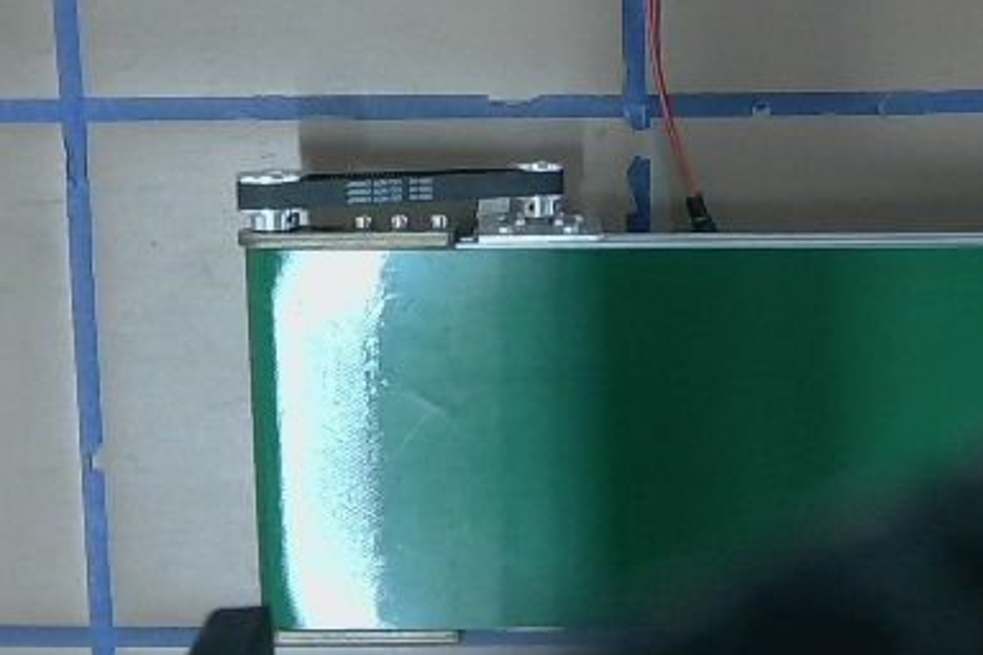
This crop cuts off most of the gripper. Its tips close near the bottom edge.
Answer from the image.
**Question:** How much space is there between your fingertips and the conveyor belt at (554, 431)?
**Answer:** Approx. 29 cm

